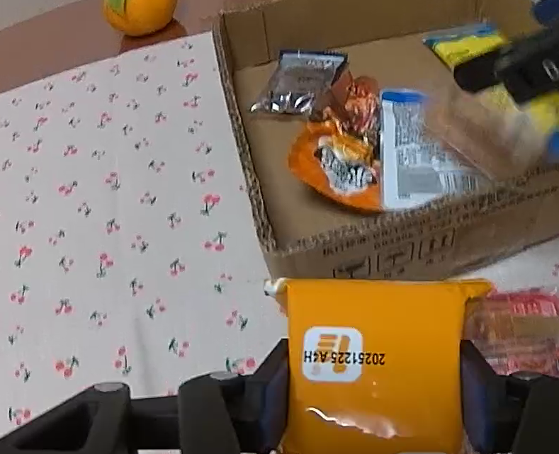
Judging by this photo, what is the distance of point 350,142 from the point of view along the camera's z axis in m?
0.329

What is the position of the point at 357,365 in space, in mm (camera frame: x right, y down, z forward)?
(19, 35, 131)

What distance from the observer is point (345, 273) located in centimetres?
26.8

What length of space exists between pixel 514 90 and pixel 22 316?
32.7 centimetres

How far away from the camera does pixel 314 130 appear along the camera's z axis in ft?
1.064

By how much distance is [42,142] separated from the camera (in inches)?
17.20

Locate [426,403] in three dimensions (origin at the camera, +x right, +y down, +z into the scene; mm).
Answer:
(36, 45, 125)

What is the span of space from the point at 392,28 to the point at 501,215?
0.811ft

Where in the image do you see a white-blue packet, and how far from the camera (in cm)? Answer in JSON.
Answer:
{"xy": [417, 153], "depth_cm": 33.5}

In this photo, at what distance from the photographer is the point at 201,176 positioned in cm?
38.7

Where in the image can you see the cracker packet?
[483, 126]

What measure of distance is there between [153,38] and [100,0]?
0.153 m

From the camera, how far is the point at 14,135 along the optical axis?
17.86 inches

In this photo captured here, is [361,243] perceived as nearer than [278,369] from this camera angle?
No

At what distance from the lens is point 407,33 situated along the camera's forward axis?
45.0cm

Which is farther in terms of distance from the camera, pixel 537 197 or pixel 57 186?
pixel 57 186

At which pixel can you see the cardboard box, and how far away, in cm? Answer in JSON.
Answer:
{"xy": [453, 241], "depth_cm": 27.3}

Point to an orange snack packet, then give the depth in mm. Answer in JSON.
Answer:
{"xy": [376, 339], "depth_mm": 133}

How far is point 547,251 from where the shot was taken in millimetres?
309

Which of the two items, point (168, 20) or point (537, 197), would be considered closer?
point (537, 197)
